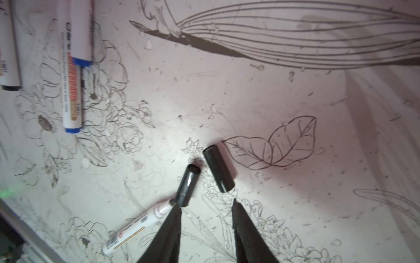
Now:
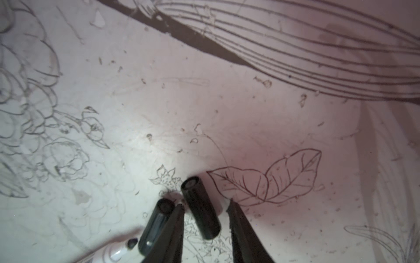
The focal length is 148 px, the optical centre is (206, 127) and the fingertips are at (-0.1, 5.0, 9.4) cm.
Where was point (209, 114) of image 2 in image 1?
[220, 96]
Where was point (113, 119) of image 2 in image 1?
[157, 107]
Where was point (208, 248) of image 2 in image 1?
[228, 209]
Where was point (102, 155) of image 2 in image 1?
[151, 133]
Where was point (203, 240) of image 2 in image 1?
[223, 201]
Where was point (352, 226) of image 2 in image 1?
[362, 189]
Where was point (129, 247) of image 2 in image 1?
[171, 204]
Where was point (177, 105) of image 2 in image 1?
[197, 92]
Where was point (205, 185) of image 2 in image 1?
[221, 153]
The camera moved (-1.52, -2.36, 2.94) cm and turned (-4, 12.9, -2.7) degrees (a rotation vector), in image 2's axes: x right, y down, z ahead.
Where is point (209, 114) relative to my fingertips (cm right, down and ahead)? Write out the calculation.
Match in image 1: (220, 96)
Lens distortion: small
Without the rotation = (220, 96) rotated by (4, -12.9, 2.7) degrees = (188, 85)
Parallax in y = 85 - 114 = -29 px
Pixels from centre = 85 - 127 = -42 px
Depth = (focal length × move down - pixels from centre × move ahead) / parallax = (148 × (-2.36) - (-42) × 2.94) / (-29) = (-349.28 - (-123.48)) / (-29) = -225.8 / (-29) = 7.8 cm
Right of the camera = (x - centre x) × depth / focal length = (209 - 206) × 7.8 / 148 = 0.2 cm
Down from the camera = (y - centre y) × depth / focal length = (114 - 127) × 7.8 / 148 = -0.7 cm
From the fingertips = (right, down, depth) - fingertips = (0.2, -0.7, 7.8) - (-0.1, 5.0, 9.4) = (0.3, -5.7, -1.6) cm
Would closing now pinch that exact spot? no
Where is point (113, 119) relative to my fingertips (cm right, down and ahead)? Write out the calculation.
Match in image 1: (157, 107)
Lens distortion: small
Without the rotation = (157, 107) rotated by (4, -12.9, 2.7) degrees = (117, 90)
Parallax in y = 90 - 119 = -29 px
Pixels from centre = 90 - 127 = -37 px
Depth = (focal length × move down - pixels from centre × move ahead) / parallax = (148 × (-2.36) - (-37) × 2.94) / (-29) = (-349.28 - (-108.78)) / (-29) = -240.5 / (-29) = 8.3 cm
Right of the camera = (x - centre x) × depth / focal length = (113 - 206) × 8.3 / 148 = -5.2 cm
Down from the camera = (y - centre y) × depth / focal length = (119 - 127) × 8.3 / 148 = -0.4 cm
From the fingertips = (right, down, depth) - fingertips = (-5.2, -0.4, 8.3) - (-0.1, 5.0, 9.4) = (-5.1, -5.4, -1.1) cm
Would closing now pinch that exact spot? no
